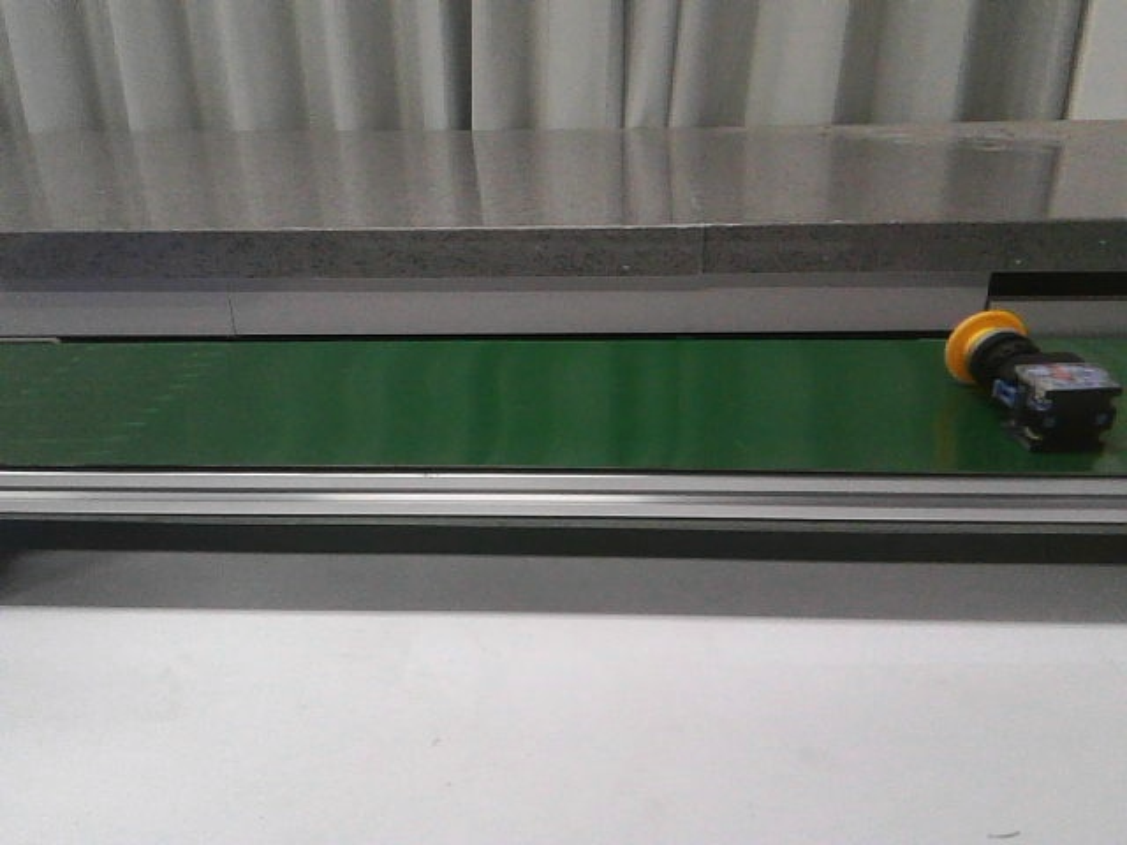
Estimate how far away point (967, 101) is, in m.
1.238
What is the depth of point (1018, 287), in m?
0.693
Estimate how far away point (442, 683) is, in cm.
33.9
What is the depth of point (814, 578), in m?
0.399
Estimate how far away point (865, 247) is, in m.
0.641
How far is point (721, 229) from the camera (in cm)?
63.9
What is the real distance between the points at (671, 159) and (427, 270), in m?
0.666
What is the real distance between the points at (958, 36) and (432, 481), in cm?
113.7
